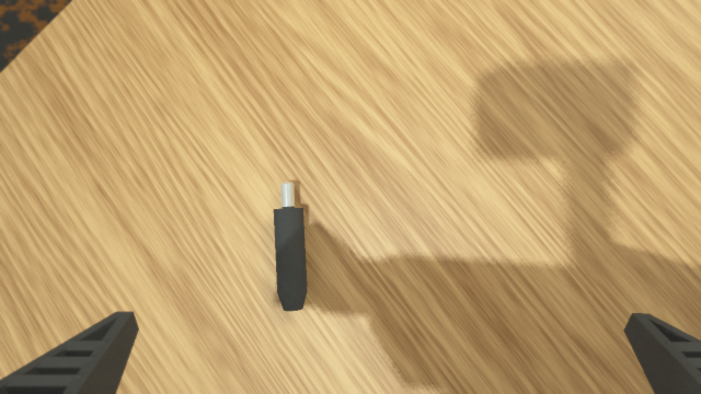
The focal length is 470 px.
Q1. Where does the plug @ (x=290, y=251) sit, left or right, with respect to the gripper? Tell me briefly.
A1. Left for the plug @ (x=290, y=251).

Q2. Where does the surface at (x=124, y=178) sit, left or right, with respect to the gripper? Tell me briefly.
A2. Left for the surface at (x=124, y=178).

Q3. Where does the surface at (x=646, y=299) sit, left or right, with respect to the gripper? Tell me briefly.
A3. Right for the surface at (x=646, y=299).

